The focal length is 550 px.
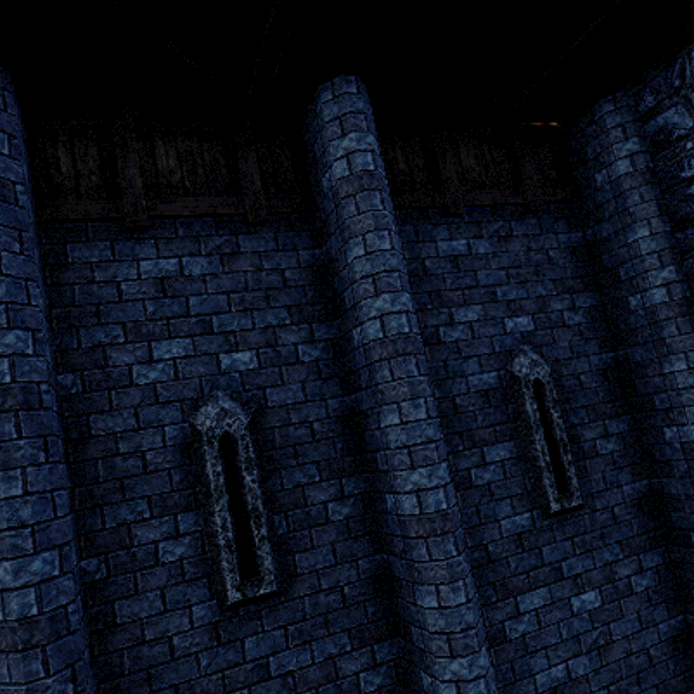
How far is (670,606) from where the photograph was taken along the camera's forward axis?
6120mm

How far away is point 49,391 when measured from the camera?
3.84 meters

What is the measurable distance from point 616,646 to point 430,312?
401 cm

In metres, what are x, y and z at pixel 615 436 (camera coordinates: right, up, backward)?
(3.05, -1.03, -6.37)

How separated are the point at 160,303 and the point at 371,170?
223 cm

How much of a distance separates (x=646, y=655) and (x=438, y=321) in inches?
165

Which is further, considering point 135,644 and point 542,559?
point 542,559

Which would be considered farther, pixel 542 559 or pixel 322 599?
pixel 542 559

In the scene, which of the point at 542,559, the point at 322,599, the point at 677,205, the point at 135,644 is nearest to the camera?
the point at 135,644

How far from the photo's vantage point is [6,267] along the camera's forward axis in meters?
3.79

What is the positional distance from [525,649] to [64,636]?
4216 mm

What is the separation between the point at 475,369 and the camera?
19.4ft

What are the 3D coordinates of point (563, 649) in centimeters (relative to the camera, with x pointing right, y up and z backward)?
(218, -306, -554)

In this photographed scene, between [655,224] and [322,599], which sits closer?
[322,599]

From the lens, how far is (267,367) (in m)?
5.12

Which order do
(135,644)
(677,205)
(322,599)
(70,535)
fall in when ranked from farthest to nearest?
1. (677,205)
2. (322,599)
3. (135,644)
4. (70,535)

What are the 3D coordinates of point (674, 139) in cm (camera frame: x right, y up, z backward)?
(348, 221, -612)

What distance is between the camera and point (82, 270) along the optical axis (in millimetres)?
4739

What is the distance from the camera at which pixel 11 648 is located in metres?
3.32

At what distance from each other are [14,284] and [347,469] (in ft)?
10.2

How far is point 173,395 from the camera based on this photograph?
4.77 meters

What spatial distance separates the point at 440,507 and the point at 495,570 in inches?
59.0

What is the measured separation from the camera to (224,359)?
4998 millimetres
